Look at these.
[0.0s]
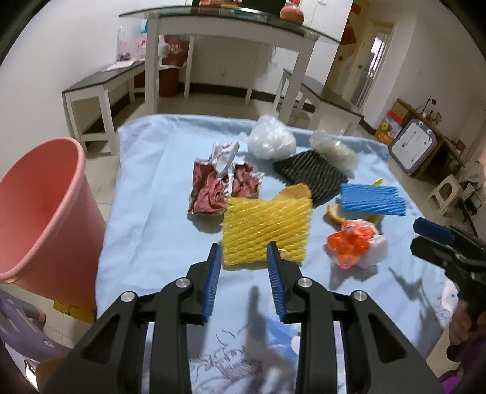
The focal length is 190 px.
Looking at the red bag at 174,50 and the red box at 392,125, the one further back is the red box.
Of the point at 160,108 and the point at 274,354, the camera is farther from the point at 160,108.
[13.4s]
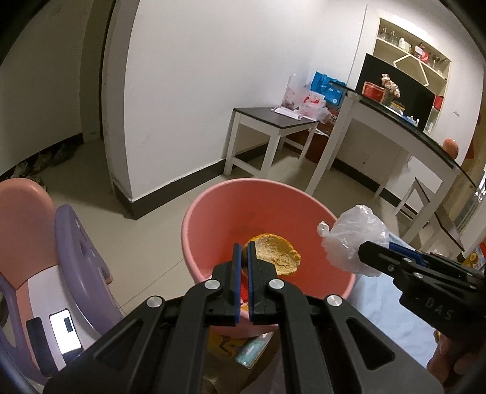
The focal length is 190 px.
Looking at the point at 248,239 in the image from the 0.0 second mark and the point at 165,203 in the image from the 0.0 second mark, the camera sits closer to the point at 248,239 in the image from the 0.0 second mark.
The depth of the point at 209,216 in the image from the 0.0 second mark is 18.0 centimeters.
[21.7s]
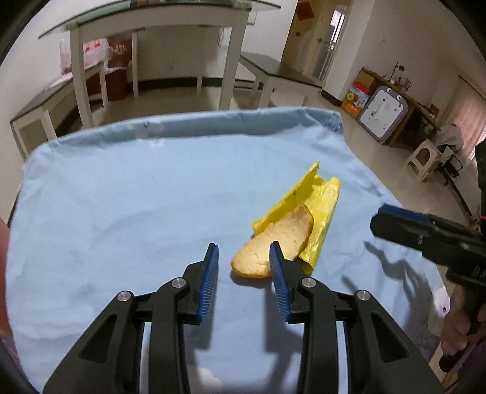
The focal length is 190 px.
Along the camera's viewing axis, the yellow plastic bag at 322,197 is 16.2 centimeters out.
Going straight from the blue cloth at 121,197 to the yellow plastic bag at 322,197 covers 18.9 centimeters.
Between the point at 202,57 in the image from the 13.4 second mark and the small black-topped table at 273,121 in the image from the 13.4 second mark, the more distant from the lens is the small black-topped table at 273,121 in the image from the 13.4 second mark.
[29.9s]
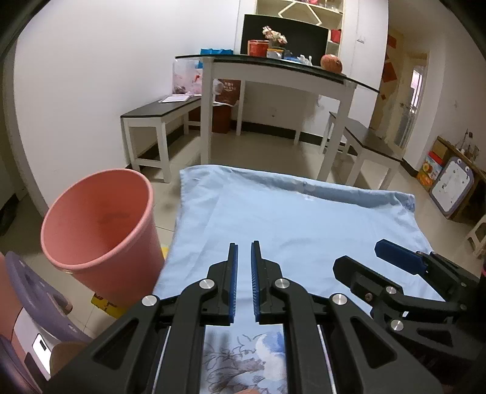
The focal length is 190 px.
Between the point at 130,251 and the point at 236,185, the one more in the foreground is the point at 130,251.
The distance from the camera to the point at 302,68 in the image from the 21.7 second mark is 260.1 centimeters.
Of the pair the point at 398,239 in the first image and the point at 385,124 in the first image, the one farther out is the point at 385,124 in the first image.
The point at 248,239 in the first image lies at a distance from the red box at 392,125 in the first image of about 278.1 centimeters.
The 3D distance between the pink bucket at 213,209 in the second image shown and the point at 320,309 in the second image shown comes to 21.6 centimeters.
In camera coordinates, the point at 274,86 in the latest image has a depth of 159.5 centimeters.
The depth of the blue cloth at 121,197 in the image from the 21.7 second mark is 15.1 centimeters.
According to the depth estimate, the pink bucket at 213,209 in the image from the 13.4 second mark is 26.5 centimeters from the camera.
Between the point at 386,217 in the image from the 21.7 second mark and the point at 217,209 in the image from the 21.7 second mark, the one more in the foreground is the point at 386,217 in the image from the 21.7 second mark.
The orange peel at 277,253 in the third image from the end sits 15.9 centimeters from the camera.
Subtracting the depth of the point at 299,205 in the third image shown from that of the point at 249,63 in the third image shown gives 74.7 centimeters.
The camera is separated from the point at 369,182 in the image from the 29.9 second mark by 146.0 centimeters.
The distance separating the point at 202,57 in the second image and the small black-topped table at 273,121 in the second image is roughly 49.8 centimeters.
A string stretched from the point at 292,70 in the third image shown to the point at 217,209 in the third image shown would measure 113.6 centimeters.
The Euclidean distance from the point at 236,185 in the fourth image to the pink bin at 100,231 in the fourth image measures 32.2 centimeters.
